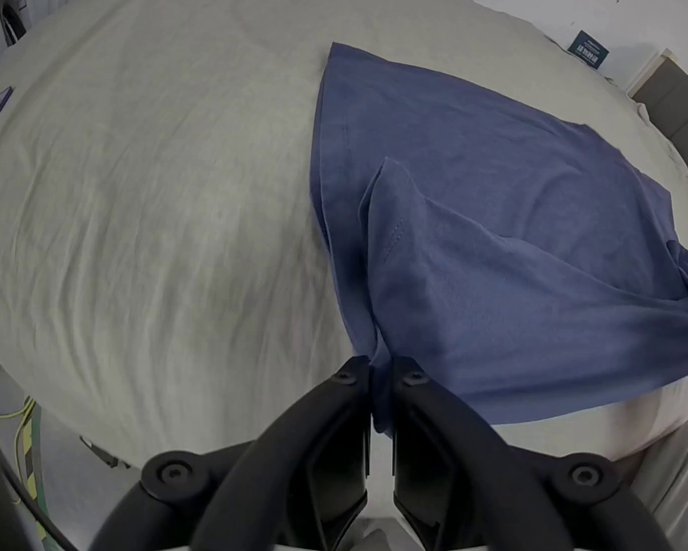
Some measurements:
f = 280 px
Does pixel <585, 61> appear deeper in the image than pixel <225, 225>? (yes/no)
yes

is pixel <408, 388> more distant from the lens than pixel <389, 107>
(yes/no)
no

Tell me if pixel <450, 185> is beyond 9 cm from the camera. (yes/no)
yes

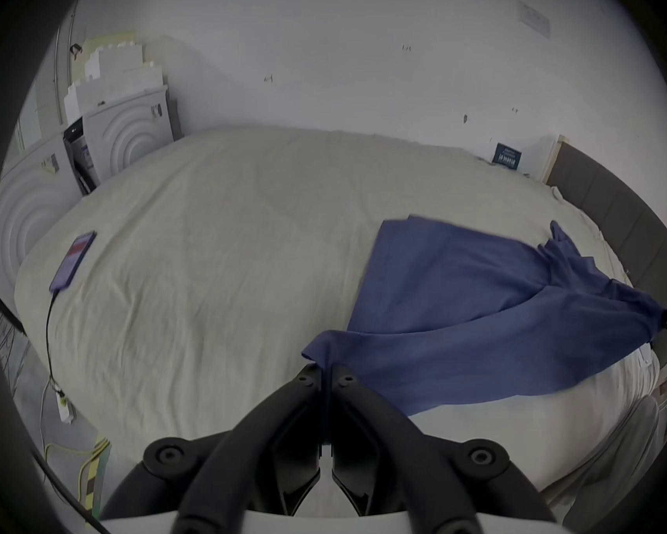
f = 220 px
Does pixel <330, 206> appear deeper in the image than pixel <387, 168>? (yes/no)
no

is pixel <299, 125> more distant from the lens than pixel <171, 155>
(yes/no)
yes

Tell me if pixel <493, 229> is beyond 16 cm from the camera. (yes/no)
yes

